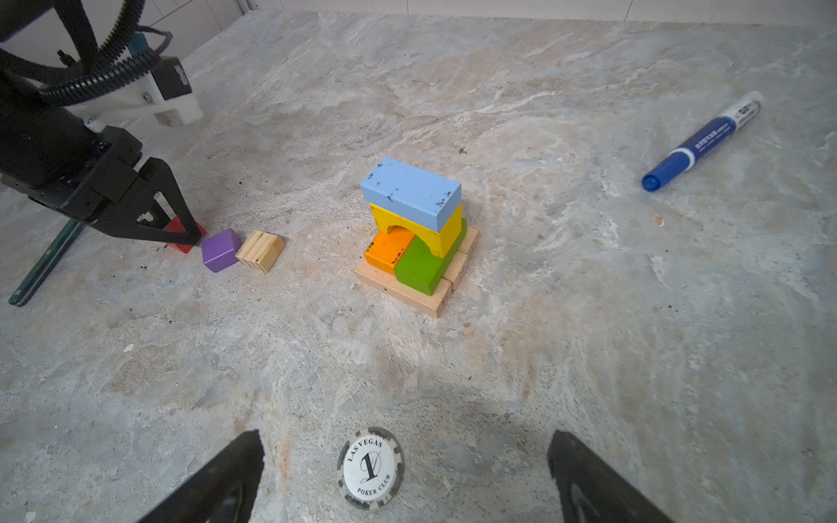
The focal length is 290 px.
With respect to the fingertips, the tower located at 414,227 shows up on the right side of the frame.
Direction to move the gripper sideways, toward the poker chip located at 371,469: left.
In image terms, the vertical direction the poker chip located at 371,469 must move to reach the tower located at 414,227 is up.
